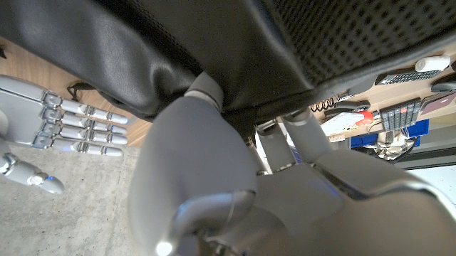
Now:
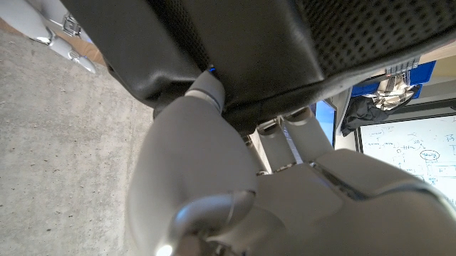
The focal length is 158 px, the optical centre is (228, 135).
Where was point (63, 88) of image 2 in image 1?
[42, 169]
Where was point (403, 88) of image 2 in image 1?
[403, 140]
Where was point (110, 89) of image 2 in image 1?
[96, 162]
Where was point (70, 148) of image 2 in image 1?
[33, 244]
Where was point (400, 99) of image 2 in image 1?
[402, 149]
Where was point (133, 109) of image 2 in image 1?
[121, 180]
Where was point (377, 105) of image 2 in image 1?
[380, 155]
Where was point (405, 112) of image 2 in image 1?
[411, 160]
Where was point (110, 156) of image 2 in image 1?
[84, 244]
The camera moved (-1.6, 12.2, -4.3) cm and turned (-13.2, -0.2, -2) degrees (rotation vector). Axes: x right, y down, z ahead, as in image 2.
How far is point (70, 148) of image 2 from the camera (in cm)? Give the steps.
In image 1: (33, 244)
Lens distortion: small, but non-square pixels can throw off triangulation
Depth by eye ≈ 59.0 cm
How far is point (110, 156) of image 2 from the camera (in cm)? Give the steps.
In image 1: (84, 244)
Lens distortion: small, but non-square pixels can throw off triangulation
Depth by eye ≈ 68.3 cm
